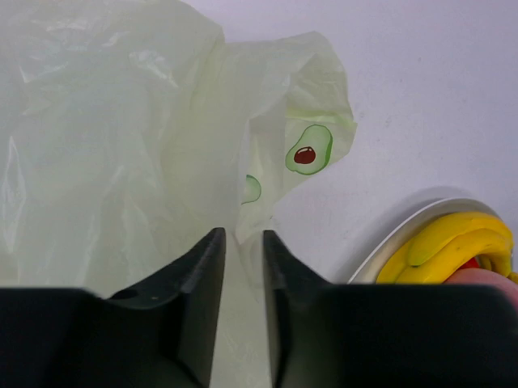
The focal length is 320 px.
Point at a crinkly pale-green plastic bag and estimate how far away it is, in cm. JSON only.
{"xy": [151, 132], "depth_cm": 32.5}
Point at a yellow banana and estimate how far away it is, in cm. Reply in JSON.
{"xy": [434, 238], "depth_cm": 33.9}
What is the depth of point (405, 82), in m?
0.402
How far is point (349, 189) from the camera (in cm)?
38.4
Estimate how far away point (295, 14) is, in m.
0.373
